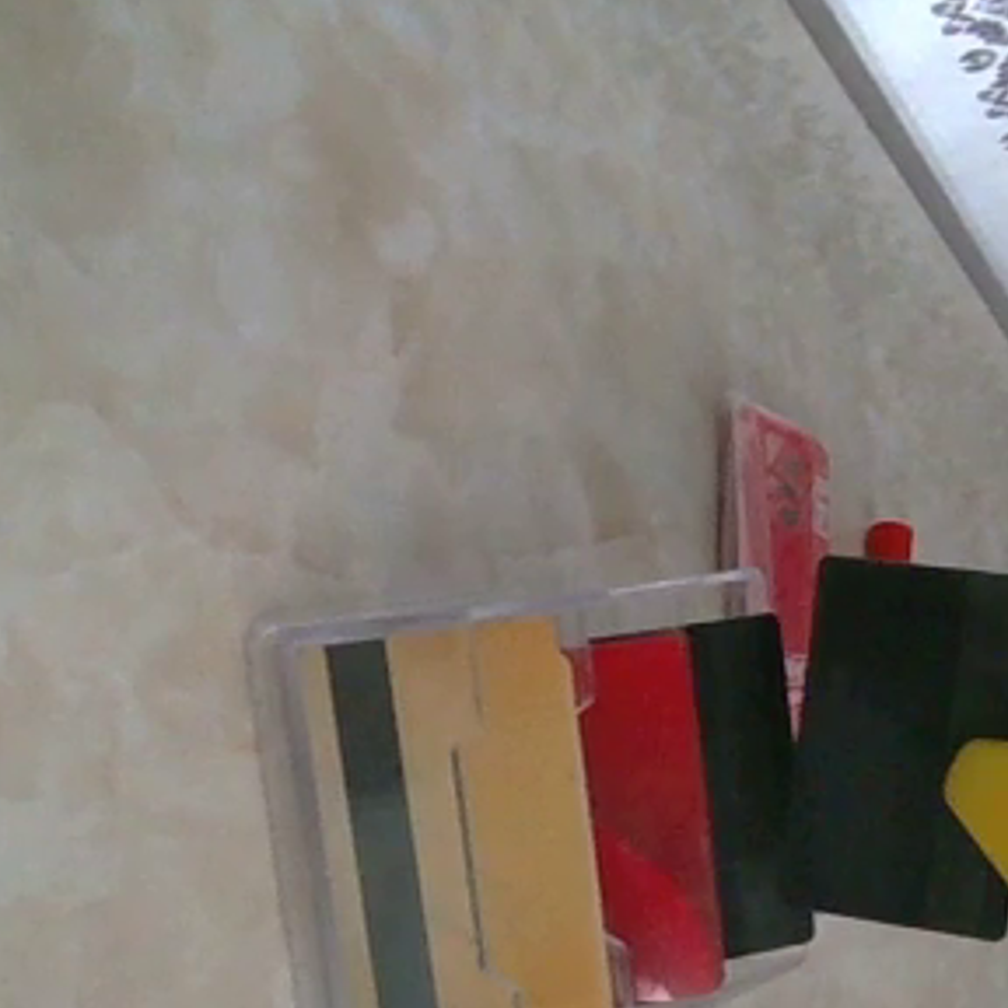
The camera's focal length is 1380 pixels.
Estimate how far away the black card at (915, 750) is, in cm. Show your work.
Real span ≈ 8.4 cm
Edge pixels: (891, 922), (941, 569)
Span in pixels = √((941 - 891)² + (922 - 569)²) = 357 px
Distance from the camera = focal length · real span / span in pixels = 1380 · 8.4 / 357 = 32.5 cm
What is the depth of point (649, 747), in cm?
31.8
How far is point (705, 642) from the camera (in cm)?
33.1
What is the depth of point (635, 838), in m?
0.32
